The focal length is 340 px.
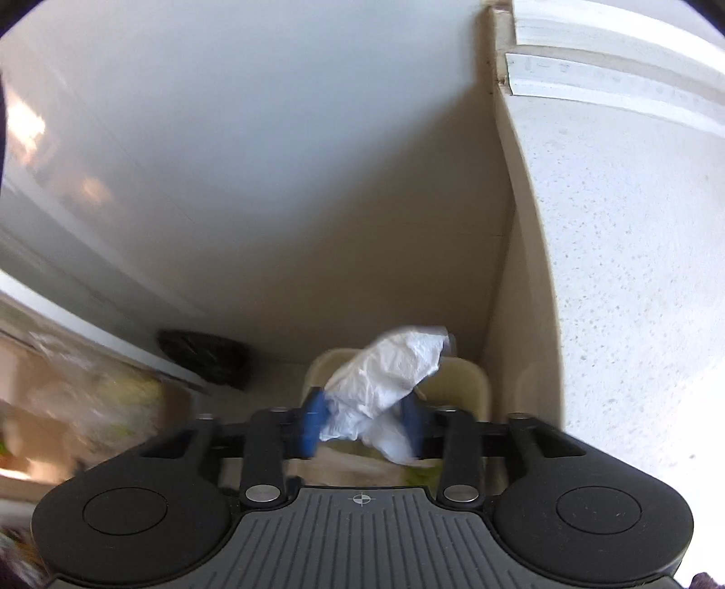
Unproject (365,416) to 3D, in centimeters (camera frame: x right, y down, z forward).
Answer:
(-0.1, 3.5, 11.4)

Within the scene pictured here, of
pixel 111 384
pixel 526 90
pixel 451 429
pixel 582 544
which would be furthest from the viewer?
pixel 111 384

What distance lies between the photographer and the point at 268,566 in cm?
3.9

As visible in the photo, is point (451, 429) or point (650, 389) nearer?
point (451, 429)

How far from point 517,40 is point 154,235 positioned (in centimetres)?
54.9

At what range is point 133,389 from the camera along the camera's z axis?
864 millimetres

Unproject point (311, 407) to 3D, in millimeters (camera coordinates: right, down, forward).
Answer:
(-18, 29, 102)

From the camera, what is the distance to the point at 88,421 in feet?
2.332

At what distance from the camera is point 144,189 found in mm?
368

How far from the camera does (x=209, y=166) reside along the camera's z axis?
1.128 feet

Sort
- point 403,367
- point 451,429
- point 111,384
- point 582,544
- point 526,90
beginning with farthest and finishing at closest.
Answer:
point 111,384 → point 526,90 → point 403,367 → point 451,429 → point 582,544

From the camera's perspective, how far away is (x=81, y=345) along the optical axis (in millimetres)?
707

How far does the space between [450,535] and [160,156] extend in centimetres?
44.7

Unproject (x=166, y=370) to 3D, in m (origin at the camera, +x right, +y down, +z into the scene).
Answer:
(-0.651, 0.178, 0.941)

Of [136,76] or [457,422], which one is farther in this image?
[136,76]

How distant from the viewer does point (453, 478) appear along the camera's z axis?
0.061m

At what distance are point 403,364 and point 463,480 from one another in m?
0.056

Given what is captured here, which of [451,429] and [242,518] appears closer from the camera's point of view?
[242,518]

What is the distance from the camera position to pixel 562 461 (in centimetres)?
6.1

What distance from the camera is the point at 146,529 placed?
39 millimetres

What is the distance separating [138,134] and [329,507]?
43.0 centimetres

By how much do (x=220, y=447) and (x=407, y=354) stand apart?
0.066m

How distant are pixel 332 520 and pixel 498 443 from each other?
0.051m
